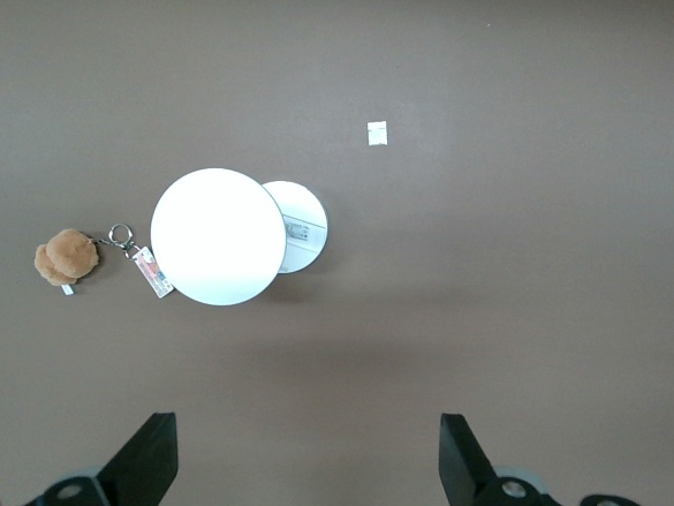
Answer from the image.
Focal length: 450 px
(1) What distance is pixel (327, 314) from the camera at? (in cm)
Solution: 60.9
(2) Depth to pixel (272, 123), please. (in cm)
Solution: 57.9
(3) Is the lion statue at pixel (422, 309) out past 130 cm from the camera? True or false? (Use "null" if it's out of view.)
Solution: null
